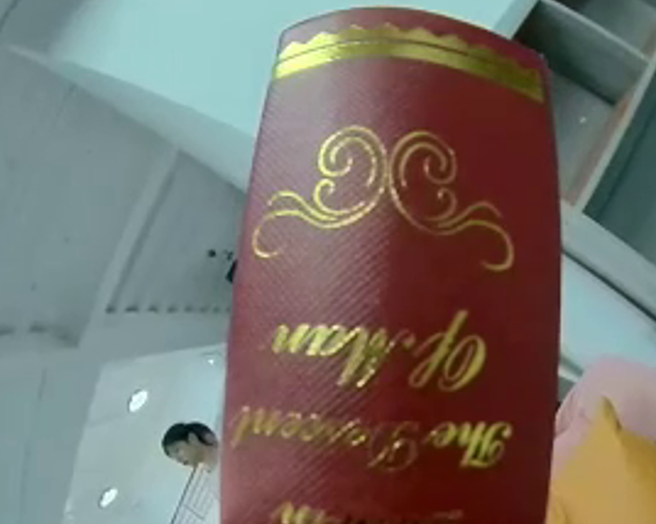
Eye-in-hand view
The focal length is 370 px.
### Please tell me whether the point at (89, 393) or the point at (505, 490) is farther from the camera.
The farther one is the point at (89, 393).

### Compare the book at (390, 346) with the point at (209, 241): which one is closer to the camera?
The nearer one is the book at (390, 346).

